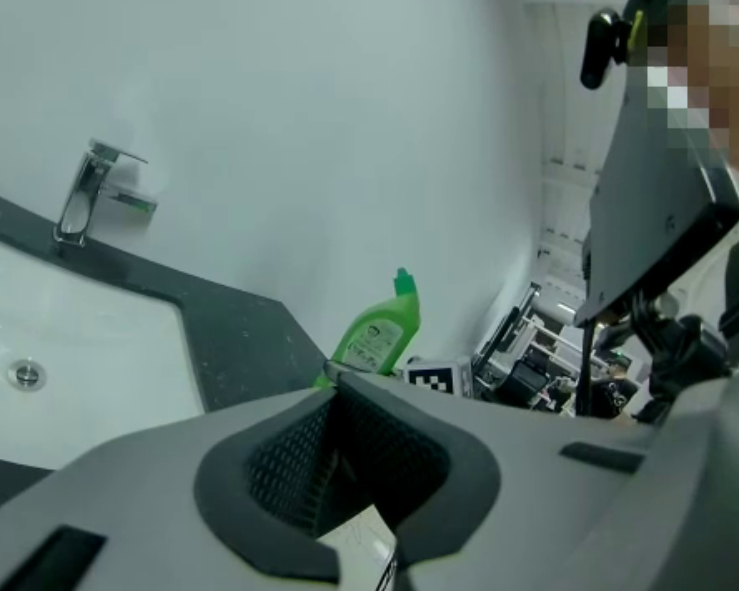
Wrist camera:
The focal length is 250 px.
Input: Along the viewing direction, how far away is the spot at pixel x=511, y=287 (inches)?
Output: 123.3 in.
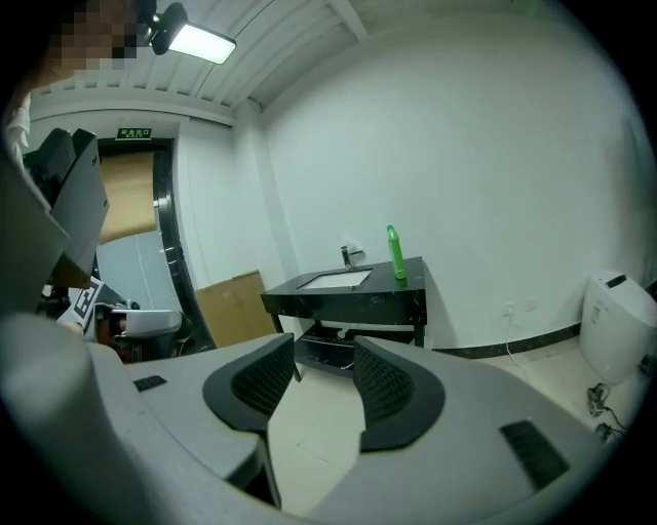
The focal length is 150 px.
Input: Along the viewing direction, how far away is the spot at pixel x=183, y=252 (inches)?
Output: 42.4 in.
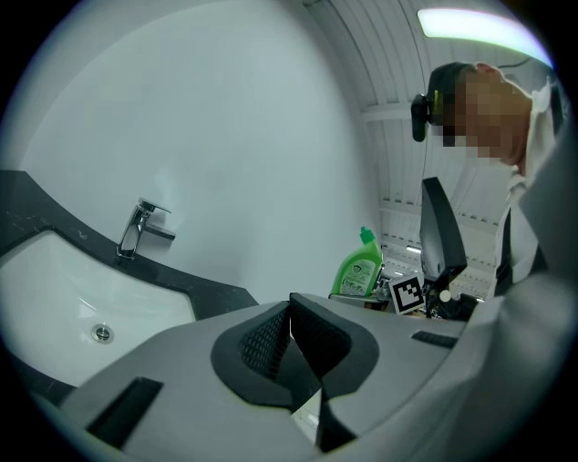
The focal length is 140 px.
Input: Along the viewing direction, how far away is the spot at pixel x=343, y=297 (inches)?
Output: 9.9 in.
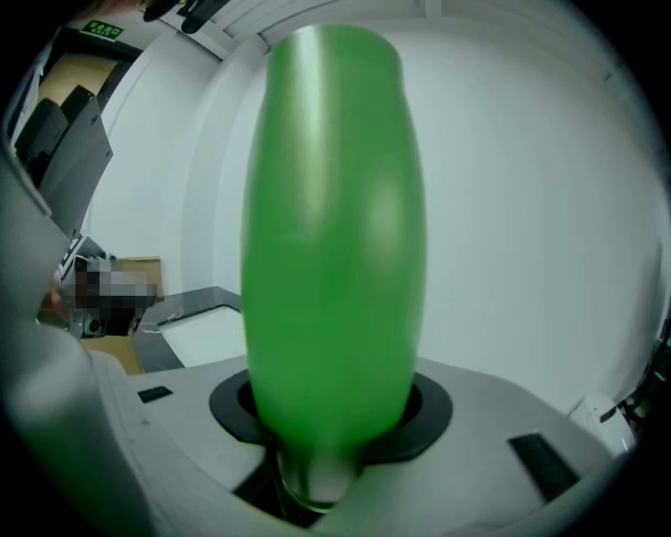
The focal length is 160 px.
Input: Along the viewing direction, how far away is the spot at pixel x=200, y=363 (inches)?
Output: 11.0 in.
